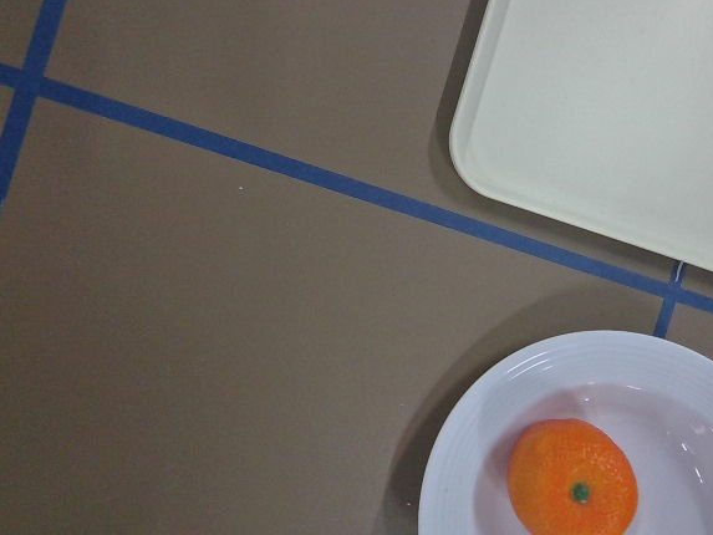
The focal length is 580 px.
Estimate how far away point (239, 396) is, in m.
0.324
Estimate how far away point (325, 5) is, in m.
0.322
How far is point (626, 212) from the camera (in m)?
0.374
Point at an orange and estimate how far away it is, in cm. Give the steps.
Pixel: (570, 478)
Opposite edges: (508, 477), (633, 477)
Size in the image = 633 - 508 = 125 px
Physical size ≈ 7.3 cm
Distance from the camera = focal length × physical size / size in the image = 580 × 7.3 / 125 = 33.9 cm
